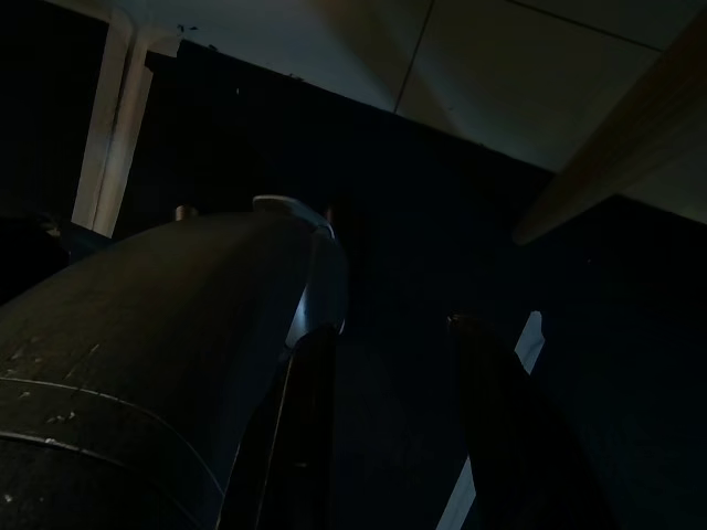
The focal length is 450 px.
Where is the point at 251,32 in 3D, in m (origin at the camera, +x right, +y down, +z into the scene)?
(-0.141, -0.309, 0.606)

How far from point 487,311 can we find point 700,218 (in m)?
0.301

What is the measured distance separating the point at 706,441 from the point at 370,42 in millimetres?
712

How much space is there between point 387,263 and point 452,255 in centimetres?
9.0

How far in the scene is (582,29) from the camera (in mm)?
574

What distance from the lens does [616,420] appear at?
2.024 ft

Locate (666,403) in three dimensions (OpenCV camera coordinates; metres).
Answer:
(0.430, 0.200, 0.610)

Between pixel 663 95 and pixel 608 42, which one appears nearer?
pixel 663 95

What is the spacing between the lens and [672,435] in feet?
2.015

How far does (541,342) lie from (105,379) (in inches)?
24.06

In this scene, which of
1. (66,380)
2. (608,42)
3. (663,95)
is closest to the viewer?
(66,380)

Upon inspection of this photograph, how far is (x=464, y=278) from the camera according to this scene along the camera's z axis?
0.617 m

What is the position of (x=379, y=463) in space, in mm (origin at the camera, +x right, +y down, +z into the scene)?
(37, 299, 649)

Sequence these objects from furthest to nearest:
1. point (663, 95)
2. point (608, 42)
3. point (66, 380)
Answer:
point (608, 42) > point (663, 95) > point (66, 380)

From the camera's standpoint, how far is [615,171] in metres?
0.268

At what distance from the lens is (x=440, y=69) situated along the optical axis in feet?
1.950

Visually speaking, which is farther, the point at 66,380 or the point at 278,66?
the point at 278,66

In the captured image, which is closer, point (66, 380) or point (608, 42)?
point (66, 380)

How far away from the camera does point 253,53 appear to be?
60.9cm

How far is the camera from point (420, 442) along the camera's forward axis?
0.642 metres

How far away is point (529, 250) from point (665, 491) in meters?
0.392

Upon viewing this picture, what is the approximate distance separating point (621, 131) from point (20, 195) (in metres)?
0.771

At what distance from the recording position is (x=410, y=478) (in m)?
0.648
